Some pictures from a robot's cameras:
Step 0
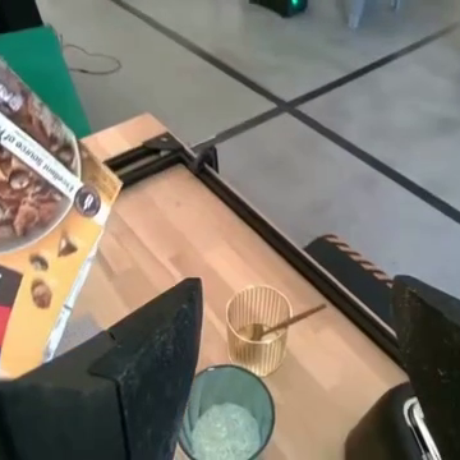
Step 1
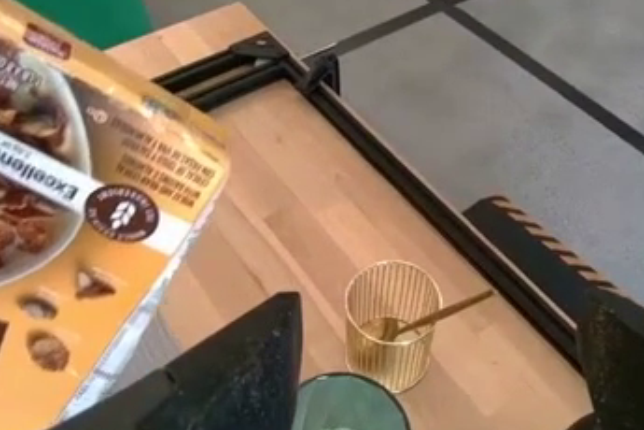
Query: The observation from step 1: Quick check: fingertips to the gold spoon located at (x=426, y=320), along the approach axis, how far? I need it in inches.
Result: roughly 13.4 inches
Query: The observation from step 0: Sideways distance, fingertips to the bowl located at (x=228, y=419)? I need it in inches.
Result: 1.6 inches to the left
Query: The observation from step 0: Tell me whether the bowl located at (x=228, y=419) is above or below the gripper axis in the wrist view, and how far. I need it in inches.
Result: 11.4 inches down
